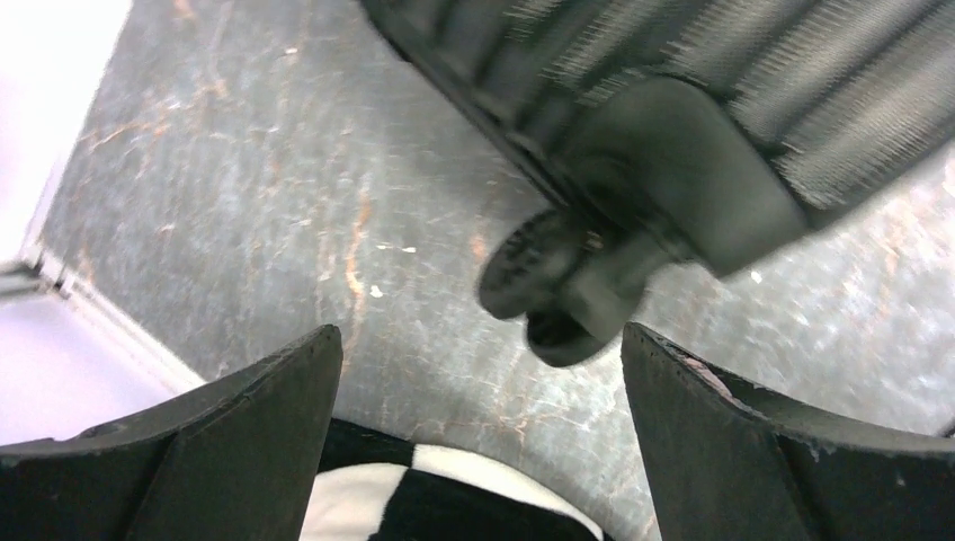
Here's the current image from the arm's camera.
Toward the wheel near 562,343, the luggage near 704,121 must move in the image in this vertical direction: down.
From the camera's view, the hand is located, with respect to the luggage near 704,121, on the left.
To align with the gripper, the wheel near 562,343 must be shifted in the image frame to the left.
